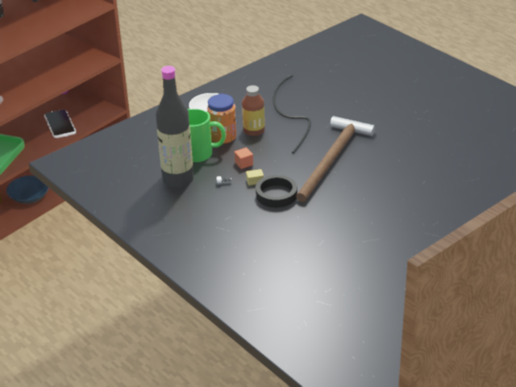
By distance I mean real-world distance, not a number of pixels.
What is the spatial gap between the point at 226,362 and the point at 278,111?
729mm

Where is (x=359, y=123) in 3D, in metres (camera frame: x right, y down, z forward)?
(0.255, -0.176, 2.711)

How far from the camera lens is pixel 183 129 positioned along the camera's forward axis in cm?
247.3

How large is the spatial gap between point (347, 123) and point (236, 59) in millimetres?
1724

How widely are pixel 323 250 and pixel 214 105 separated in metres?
0.510

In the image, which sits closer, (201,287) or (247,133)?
(201,287)

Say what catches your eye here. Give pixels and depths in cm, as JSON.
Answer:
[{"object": "hammer", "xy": [334, 151], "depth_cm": 261.8}]

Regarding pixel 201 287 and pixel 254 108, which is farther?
pixel 254 108

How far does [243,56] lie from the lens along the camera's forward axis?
14.389 feet

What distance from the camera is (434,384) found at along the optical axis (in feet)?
5.896

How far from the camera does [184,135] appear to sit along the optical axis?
248.3 centimetres

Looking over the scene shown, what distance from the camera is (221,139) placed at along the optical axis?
2640 mm

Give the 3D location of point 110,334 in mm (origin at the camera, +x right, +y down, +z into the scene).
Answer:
(-426, 409, 3109)

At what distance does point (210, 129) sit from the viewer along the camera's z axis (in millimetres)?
2683

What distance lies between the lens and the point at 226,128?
8.759ft

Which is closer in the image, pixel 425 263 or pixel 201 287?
pixel 425 263

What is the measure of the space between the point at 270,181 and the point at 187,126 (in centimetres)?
23.8

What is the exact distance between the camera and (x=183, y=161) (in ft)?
8.275
